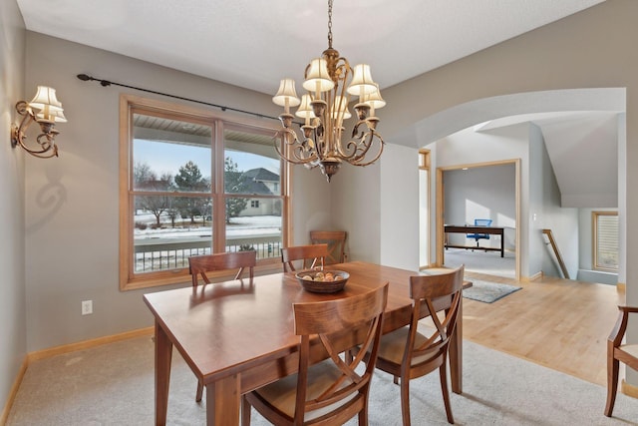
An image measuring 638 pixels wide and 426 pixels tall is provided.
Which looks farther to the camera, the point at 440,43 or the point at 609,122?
the point at 609,122

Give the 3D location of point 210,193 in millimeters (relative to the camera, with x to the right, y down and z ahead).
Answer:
(-1219, -225, 3453)

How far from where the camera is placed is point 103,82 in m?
2.72

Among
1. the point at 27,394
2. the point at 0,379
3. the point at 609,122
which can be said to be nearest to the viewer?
the point at 0,379

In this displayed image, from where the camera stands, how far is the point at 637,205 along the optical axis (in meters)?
2.02

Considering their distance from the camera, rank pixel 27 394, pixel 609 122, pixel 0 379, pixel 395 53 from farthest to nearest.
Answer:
pixel 609 122 > pixel 395 53 > pixel 27 394 > pixel 0 379

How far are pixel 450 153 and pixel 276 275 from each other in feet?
17.3

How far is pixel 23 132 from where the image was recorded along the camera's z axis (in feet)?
7.25

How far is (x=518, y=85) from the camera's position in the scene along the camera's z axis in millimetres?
2582

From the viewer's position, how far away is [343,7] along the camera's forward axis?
2.19 meters

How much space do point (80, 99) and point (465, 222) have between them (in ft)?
31.2

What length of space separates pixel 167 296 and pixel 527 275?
5654mm

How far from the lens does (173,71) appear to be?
3143 millimetres

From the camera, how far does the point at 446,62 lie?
3.02 metres

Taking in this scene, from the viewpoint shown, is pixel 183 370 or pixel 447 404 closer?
pixel 447 404

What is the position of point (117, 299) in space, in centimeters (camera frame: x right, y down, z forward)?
(-189, 81, 287)

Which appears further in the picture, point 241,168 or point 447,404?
point 241,168

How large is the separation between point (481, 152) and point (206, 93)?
4.98m

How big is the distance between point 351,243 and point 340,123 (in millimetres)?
2351

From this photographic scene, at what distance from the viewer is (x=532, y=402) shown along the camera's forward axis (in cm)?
198

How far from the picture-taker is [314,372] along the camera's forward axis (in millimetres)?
1485

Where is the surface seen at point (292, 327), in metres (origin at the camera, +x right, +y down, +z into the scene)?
(-0.11, 0.49, 1.32)

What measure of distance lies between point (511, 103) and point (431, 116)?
2.36ft
